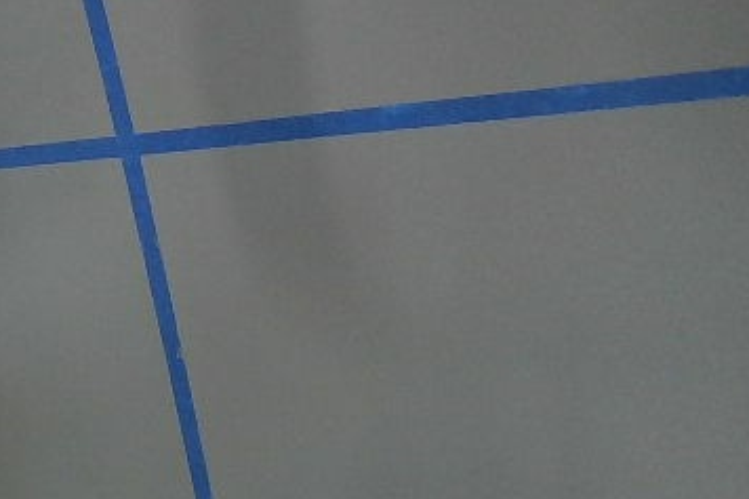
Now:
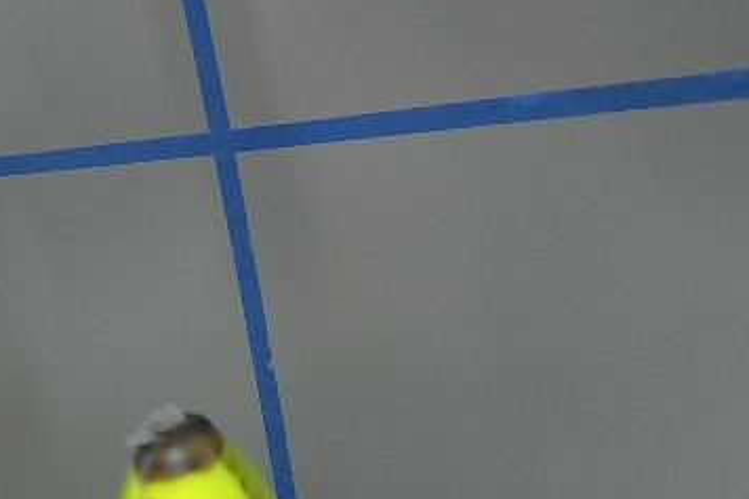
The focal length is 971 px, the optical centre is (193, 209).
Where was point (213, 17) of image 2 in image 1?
[115, 30]
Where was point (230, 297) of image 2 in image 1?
[141, 290]
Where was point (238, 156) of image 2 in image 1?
[143, 159]
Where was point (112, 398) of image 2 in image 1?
[40, 382]
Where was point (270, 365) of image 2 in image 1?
[179, 352]
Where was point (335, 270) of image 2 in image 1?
[233, 265]
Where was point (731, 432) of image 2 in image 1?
[585, 418]
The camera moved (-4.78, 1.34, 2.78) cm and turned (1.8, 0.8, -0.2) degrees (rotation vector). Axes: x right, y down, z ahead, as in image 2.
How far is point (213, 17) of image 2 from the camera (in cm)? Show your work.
Match in image 1: (115, 30)
Lens distortion: small
Corrected for the turn = (115, 30) rotated by (-1.8, -0.8, 0.2) degrees = (102, 61)
Shift in x = 102 - 213 = -111 px
Pixels from centre = 102 - 193 = -91 px
Depth = (focal length * move right - pixels from centre * move ahead) / shift = (971 * (-4.78) - (-91) * 2.78) / (-111) = (-4641.38 - (-252.98)) / (-111) = -4388.4 / (-111) = 39.5 cm
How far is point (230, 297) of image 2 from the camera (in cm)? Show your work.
Match in image 1: (141, 290)
Lens distortion: small
Corrected for the turn = (141, 290) rotated by (-1.8, -0.8, 0.2) degrees = (127, 321)
Shift in x = 127 - 230 = -103 px
Pixels from centre = 127 - 193 = -66 px
Depth = (focal length * move right - pixels from centre * move ahead) / shift = (971 * (-4.78) - (-66) * 2.78) / (-103) = (-4641.38 - (-183.48)) / (-103) = -4457.9 / (-103) = 43.3 cm
